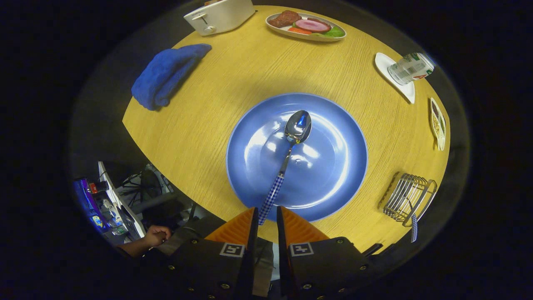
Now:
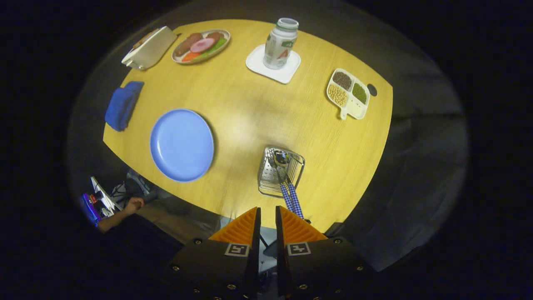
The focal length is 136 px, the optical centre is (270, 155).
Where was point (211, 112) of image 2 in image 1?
[349, 112]
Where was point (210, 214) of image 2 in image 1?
[264, 241]
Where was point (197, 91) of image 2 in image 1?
[323, 74]
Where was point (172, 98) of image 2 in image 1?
[273, 73]
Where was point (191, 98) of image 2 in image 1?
[314, 82]
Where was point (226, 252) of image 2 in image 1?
on the gripper
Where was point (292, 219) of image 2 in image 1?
on the gripper
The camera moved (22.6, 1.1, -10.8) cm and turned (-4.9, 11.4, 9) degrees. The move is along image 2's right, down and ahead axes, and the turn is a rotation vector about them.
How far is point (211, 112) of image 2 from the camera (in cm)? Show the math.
Match in image 1: (349, 112)
Lens distortion: too large to triangulate
Depth ≈ 30.9 cm
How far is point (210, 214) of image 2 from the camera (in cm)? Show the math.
Match in image 1: (264, 241)
Lens distortion: too large to triangulate
Depth ≈ 53.5 cm
